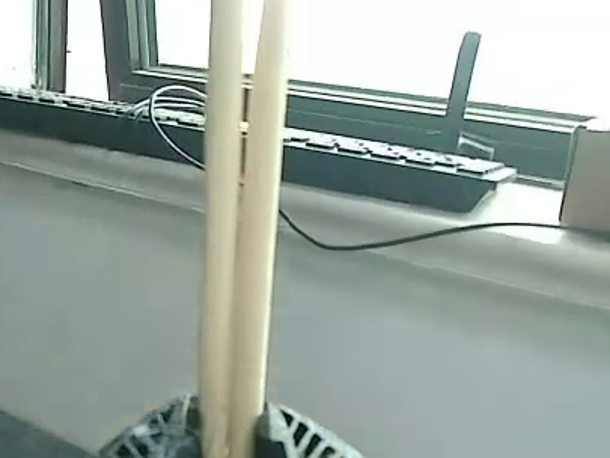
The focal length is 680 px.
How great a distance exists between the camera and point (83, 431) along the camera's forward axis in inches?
23.19

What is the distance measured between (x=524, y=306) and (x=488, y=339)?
0.097 ft

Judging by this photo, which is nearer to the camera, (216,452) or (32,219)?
(216,452)

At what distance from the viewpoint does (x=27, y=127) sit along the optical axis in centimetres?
54.6

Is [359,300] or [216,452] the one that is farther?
[359,300]

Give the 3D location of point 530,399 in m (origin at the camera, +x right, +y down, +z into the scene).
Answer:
(0.129, 0.098, 0.389)

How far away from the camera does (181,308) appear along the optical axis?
1.680 feet

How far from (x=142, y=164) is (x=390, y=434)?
258mm

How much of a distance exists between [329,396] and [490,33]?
294 mm

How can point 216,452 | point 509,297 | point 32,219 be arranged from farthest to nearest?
1. point 32,219
2. point 509,297
3. point 216,452

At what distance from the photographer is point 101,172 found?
51.7cm

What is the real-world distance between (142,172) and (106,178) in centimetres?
3.7

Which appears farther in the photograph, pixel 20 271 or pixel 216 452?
pixel 20 271

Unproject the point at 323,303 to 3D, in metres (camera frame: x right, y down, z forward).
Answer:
(0.012, 0.049, 0.446)

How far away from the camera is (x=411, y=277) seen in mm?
413

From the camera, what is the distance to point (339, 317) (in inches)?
17.39

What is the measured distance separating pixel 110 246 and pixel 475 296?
292 millimetres

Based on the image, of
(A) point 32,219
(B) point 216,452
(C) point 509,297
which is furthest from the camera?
(A) point 32,219

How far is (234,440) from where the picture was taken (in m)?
0.121

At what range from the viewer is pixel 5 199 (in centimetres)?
59.2

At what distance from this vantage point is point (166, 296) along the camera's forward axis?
1.699 feet

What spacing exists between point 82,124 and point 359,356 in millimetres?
273

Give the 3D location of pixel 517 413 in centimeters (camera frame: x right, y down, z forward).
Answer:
(12.4, 10.8, 39.4)
